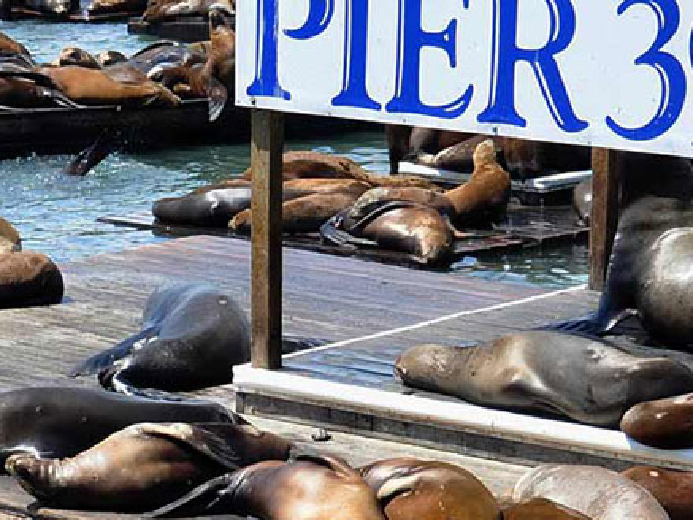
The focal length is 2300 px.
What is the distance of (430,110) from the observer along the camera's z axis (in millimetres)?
5751

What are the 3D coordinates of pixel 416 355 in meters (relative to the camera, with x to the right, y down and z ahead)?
(0.18, 0.25, 6.09)

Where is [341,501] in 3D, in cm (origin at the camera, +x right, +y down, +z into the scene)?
(-1, 52, 495)

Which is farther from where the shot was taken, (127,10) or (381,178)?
(127,10)

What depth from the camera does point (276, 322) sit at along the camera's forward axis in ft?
20.3

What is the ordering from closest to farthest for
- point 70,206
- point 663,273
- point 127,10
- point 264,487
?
point 264,487 → point 663,273 → point 70,206 → point 127,10

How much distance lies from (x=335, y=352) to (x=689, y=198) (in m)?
1.10

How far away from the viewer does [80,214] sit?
1145 cm

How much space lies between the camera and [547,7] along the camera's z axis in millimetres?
5544

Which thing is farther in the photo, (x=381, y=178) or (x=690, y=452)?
(x=381, y=178)

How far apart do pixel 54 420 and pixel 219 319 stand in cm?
115

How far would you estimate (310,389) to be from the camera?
6042 mm

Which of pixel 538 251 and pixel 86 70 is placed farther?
pixel 86 70

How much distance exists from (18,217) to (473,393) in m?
5.84

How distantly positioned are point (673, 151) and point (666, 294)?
39.9 inches

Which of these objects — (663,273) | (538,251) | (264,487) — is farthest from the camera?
(538,251)

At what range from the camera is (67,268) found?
27.9 ft

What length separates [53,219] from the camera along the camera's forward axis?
11.3 m

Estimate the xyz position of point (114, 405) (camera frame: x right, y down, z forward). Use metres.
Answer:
(-0.56, 0.35, 5.61)

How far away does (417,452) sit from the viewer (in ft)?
19.0

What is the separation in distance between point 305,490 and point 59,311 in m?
2.77

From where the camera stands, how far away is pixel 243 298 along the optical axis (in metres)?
7.82

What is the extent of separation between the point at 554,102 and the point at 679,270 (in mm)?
983
